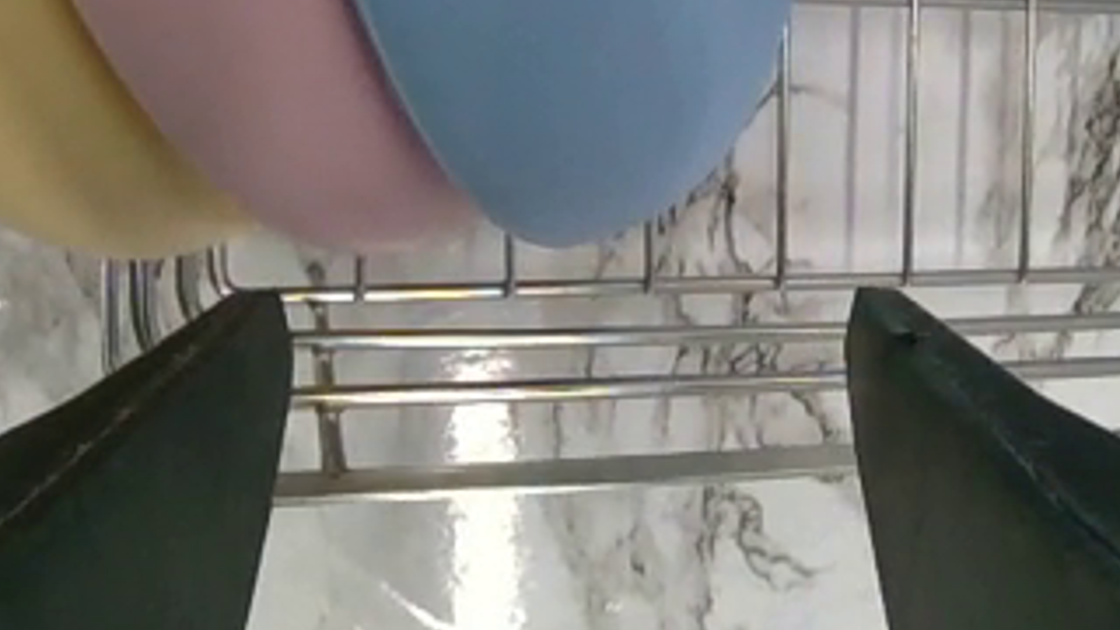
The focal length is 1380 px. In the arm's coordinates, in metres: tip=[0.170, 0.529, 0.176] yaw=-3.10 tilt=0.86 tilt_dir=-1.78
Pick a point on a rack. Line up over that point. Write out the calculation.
Rack: at (1086, 106)
Where the gripper would land: (393, 198)
Offset right in the picture ≈ 0.172 m
Offset up in the picture ≈ 0.017 m
Picture right, in the arm's axes = (cos(yaw), sin(yaw)) = (cos(-3.10), sin(-3.10)) = (-0.999, -0.042)
Picture up, in the arm's axes = (-sin(yaw), cos(yaw)) = (0.042, -0.999)
Move = offset right × picture right + offset up × picture up = 0.172 × (-0.999, -0.042) + 0.017 × (0.042, -0.999) = (-0.171, -0.024) m
Goal = tip + move = (0.170, 0.529) + (-0.171, -0.024) = (-0.001, 0.505) m
Distance to move = √((-0.171)² + (-0.024)²) = 0.173 m
Lined up to begin with (within 0.02 m)? 0.173 ≥ 0.02, so no
